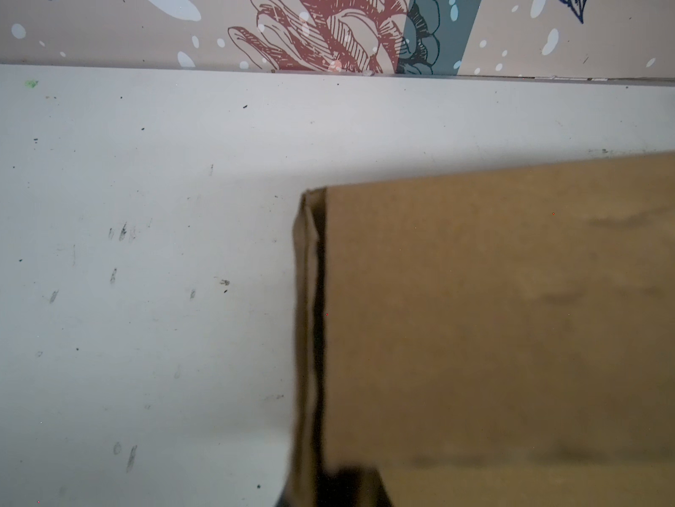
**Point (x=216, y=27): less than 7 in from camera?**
nope

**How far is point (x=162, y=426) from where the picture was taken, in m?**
0.173 m

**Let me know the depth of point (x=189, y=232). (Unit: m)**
0.235 m

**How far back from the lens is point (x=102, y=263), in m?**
0.217 m

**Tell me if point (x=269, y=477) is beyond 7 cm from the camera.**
yep

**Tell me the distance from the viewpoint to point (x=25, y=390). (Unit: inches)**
6.9 in

